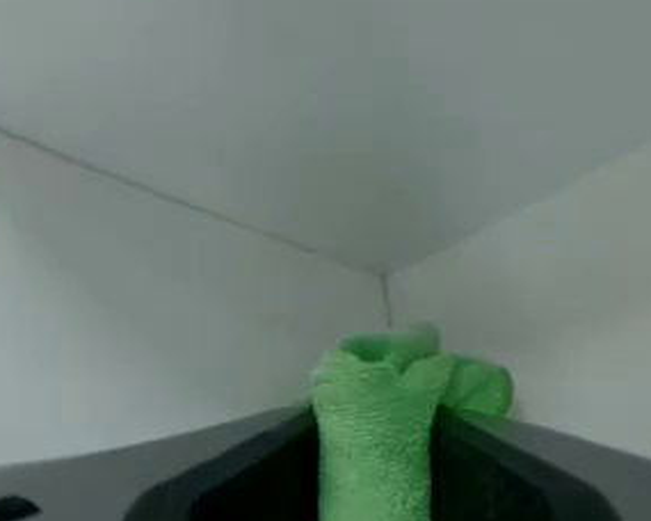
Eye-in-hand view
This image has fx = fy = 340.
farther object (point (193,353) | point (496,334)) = point (496,334)
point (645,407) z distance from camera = 9.6 centimeters
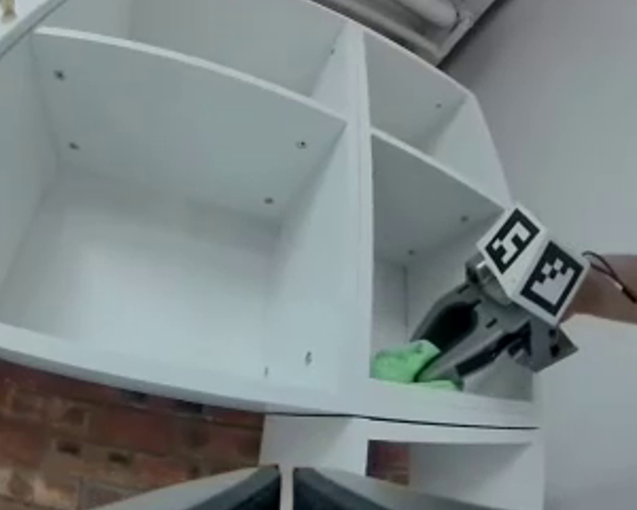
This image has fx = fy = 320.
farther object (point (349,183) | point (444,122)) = point (444,122)
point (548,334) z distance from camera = 27.1 centimeters
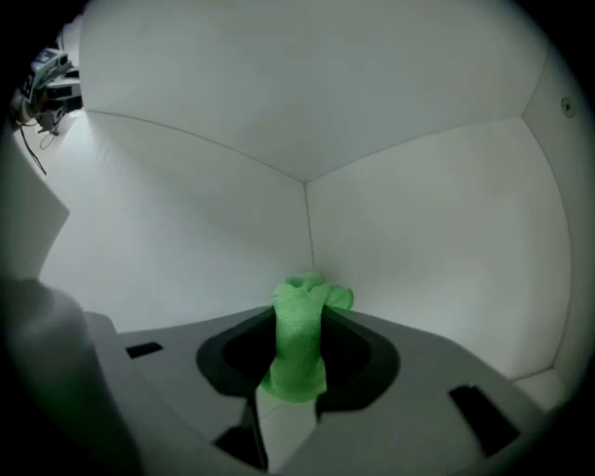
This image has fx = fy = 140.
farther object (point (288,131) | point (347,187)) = point (347,187)
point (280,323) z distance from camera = 8.5 centimeters
